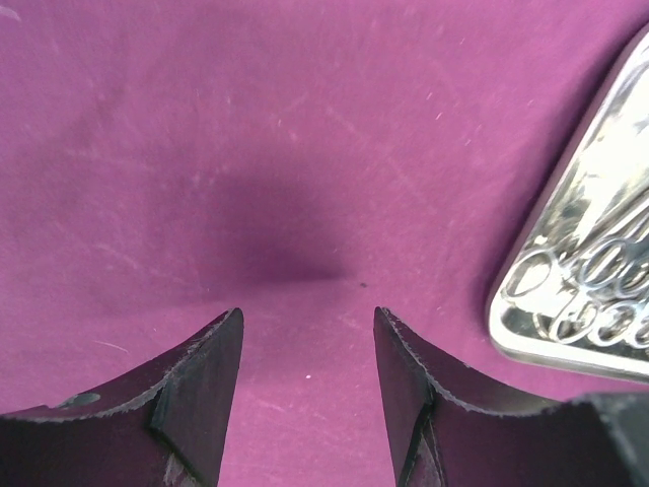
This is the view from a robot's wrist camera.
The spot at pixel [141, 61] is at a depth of 12.2 centimeters.
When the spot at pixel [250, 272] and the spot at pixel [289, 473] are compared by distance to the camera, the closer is the spot at pixel [250, 272].
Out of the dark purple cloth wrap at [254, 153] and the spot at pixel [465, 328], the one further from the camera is the spot at pixel [465, 328].
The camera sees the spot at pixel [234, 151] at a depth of 13.8 centimeters.
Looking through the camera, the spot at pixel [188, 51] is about 12.3 centimeters away.
